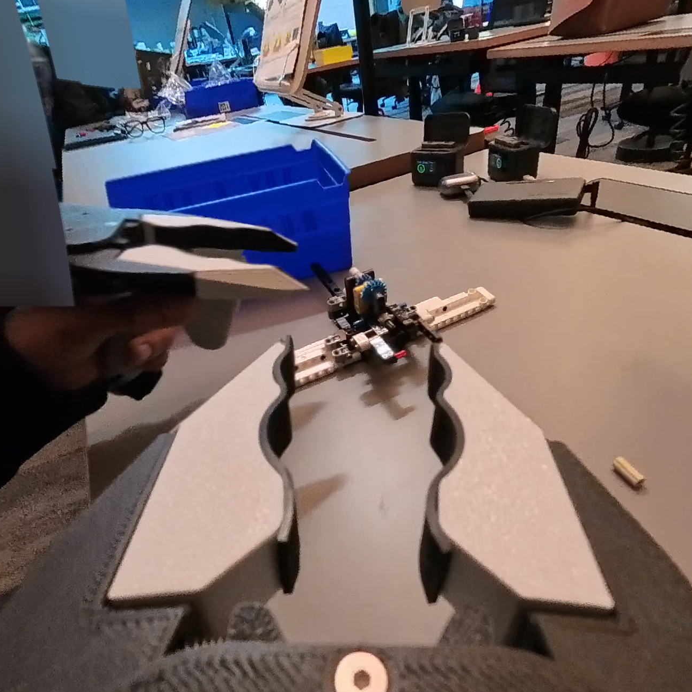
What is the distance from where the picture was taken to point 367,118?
3.869ft

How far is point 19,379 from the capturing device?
0.267m

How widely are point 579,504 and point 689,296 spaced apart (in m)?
0.383

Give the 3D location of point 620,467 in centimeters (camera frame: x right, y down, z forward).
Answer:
(15.2, 6.9, 22.7)

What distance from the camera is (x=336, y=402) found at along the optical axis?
31.8 centimetres

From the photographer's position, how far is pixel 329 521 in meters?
0.236

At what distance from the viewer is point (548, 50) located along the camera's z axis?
179.7cm

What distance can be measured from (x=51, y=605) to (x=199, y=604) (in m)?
0.021

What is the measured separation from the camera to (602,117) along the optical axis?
12.486ft

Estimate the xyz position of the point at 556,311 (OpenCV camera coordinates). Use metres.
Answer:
(0.183, -0.027, 0.370)

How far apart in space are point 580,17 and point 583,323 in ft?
7.022

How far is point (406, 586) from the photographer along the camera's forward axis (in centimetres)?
19.9

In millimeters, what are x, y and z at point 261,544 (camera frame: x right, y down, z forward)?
(-13, 32, 67)

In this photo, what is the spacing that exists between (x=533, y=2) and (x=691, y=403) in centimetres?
324.4

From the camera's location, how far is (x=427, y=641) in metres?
0.178

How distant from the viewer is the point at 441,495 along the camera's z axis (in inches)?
3.01
